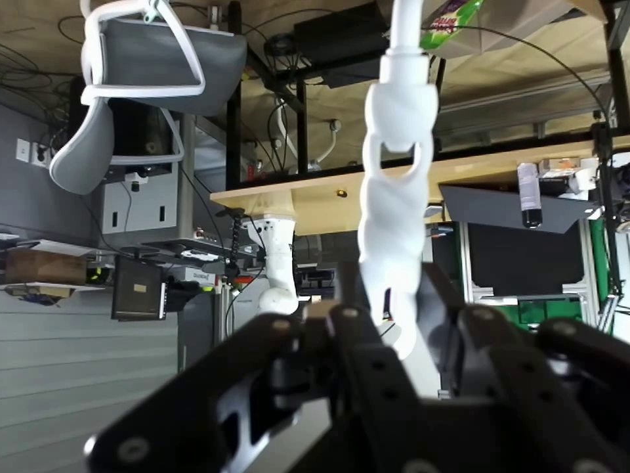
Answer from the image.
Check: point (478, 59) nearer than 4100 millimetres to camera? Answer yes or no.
yes
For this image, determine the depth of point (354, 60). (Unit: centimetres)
204.7 centimetres
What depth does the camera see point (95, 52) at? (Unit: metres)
1.258 metres
